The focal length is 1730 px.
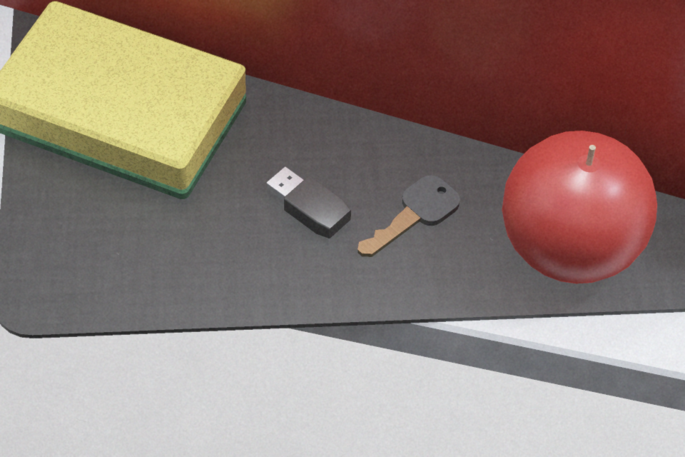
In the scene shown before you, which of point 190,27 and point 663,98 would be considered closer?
point 663,98

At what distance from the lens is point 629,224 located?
686 millimetres

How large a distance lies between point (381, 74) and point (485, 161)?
60 millimetres

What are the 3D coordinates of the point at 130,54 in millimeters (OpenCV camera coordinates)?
(-93, -76, 761)

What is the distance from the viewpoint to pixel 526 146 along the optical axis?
2.493 ft

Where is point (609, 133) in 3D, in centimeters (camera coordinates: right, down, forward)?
(11.3, -4.0, 73.5)

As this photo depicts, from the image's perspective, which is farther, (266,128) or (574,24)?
(266,128)

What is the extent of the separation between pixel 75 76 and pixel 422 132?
155 millimetres

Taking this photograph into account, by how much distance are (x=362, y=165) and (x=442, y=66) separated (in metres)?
0.057

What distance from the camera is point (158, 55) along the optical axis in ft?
2.497

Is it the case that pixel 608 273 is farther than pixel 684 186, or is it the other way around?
pixel 684 186

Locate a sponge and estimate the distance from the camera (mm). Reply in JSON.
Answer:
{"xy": [119, 98], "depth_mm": 746}

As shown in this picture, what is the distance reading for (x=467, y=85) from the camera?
0.742 metres

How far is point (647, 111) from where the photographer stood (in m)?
0.716

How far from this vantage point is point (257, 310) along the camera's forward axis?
0.712m

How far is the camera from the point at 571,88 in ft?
2.367

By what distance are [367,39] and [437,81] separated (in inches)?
1.39

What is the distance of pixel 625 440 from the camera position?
1654mm

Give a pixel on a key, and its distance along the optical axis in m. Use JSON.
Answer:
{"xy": [415, 211], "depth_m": 0.740}
